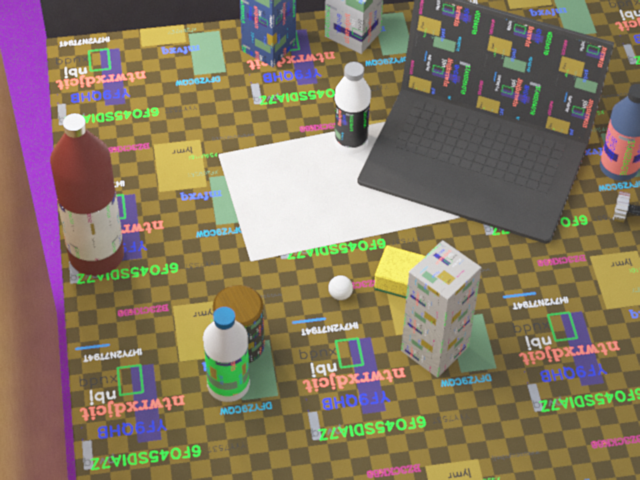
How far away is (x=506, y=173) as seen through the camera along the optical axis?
256.4 cm

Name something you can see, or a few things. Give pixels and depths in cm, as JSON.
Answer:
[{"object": "bottle", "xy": [87, 199], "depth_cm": 229.7}]

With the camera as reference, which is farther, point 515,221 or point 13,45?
point 13,45

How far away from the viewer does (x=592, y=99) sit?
8.357 feet

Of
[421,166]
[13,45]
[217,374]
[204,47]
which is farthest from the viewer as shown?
[13,45]

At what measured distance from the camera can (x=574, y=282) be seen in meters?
2.45

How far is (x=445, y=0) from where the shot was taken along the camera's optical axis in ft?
8.32

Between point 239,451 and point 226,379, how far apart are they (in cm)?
10.5

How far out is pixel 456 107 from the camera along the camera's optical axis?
104.39 inches

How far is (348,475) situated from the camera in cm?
224.0

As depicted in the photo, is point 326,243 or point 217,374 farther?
point 326,243

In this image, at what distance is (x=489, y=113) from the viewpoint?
2640 millimetres

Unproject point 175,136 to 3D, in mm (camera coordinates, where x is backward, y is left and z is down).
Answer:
(-2621, 241, -173)

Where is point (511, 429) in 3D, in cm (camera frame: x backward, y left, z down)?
(-228.9, -27.9, 27.6)

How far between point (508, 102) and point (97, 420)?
2.845 ft

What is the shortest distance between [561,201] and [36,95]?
169.5cm

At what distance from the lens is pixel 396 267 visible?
241.3 centimetres

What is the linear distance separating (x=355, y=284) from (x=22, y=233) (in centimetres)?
67.8
